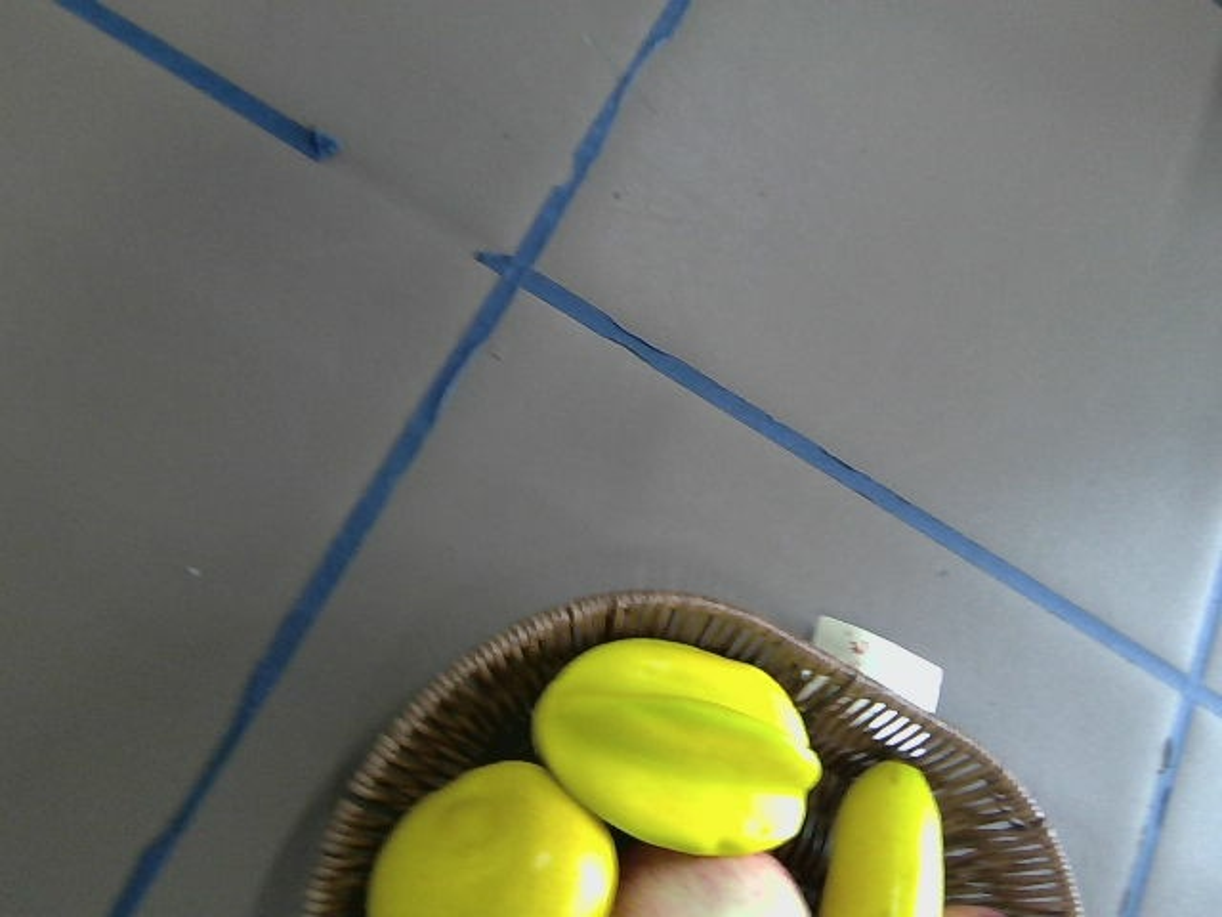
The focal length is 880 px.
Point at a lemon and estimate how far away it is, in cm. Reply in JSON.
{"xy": [499, 841], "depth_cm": 27.1}
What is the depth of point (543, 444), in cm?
36.9
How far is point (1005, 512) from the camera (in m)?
0.435
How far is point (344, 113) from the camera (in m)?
0.367
